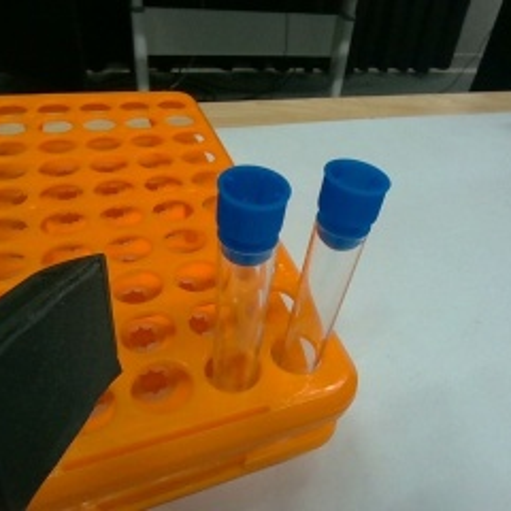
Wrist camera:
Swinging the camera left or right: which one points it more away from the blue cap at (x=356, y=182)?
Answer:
Left.
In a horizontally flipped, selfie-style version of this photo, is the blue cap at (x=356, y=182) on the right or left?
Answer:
Left.
